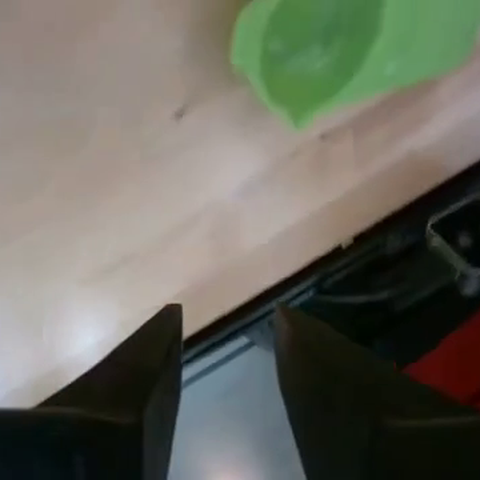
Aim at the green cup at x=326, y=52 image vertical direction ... up
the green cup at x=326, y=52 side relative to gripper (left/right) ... right
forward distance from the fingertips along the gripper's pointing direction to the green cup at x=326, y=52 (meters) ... 0.077
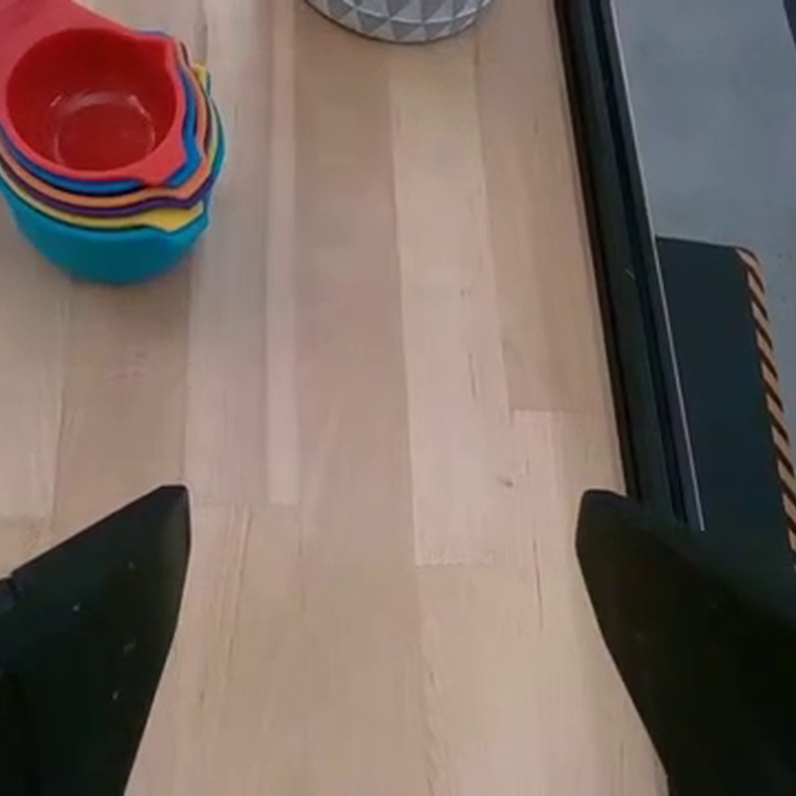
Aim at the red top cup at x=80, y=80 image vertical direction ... up
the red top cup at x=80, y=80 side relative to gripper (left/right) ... left
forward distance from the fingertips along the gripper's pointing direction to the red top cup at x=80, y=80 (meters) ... 0.181
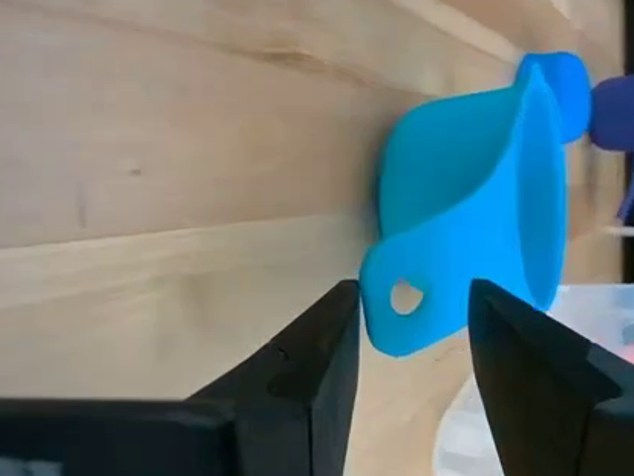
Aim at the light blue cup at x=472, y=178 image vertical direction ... up
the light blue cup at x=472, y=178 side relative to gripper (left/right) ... right
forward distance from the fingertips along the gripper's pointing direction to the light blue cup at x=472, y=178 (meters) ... 0.049
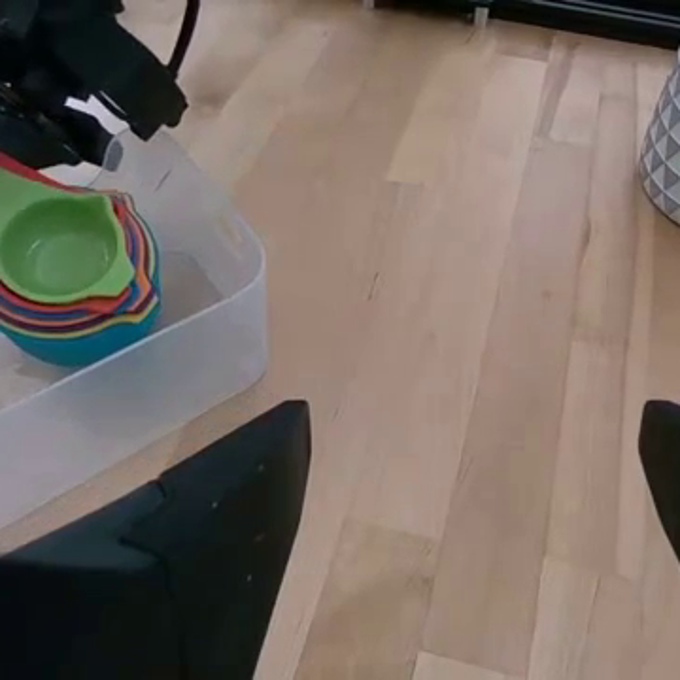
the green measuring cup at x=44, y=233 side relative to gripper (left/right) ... left
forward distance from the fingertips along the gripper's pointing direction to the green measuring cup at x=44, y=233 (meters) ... 0.190
